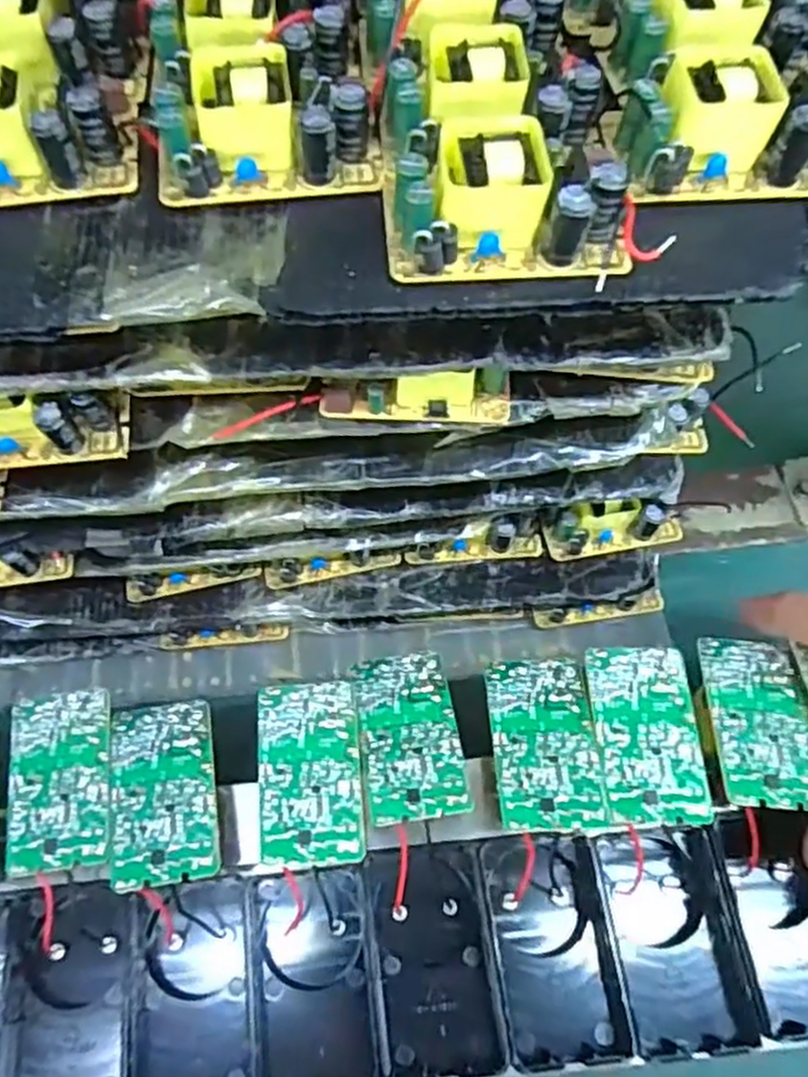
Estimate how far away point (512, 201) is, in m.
0.18
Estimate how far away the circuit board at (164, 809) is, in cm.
26.9
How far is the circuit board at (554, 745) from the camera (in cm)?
27.4
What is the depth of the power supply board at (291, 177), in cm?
20.8
